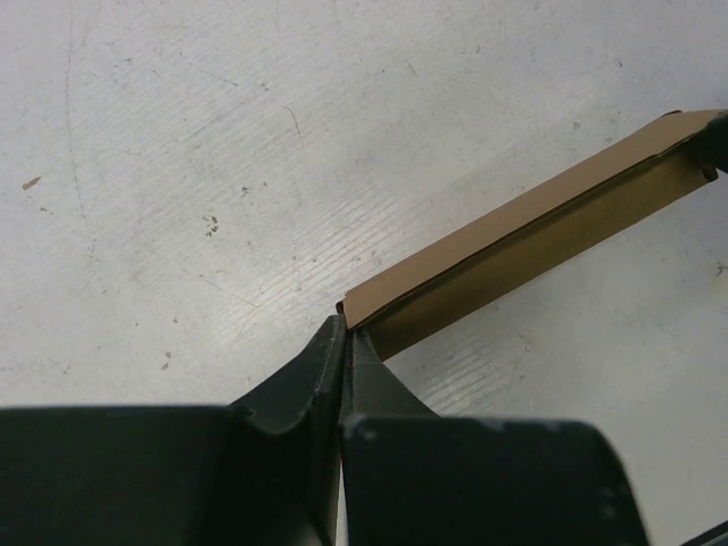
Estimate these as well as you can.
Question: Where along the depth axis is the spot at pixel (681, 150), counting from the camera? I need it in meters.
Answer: 0.139 meters

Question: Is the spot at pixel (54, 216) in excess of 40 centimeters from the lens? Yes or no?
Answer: no

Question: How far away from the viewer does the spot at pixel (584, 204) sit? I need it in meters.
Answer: 0.141 meters

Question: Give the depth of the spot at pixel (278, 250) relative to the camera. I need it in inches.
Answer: 9.4 inches

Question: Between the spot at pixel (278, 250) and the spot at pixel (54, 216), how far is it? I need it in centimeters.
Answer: 13.3 centimeters

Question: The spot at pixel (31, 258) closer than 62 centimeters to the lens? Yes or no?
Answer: yes

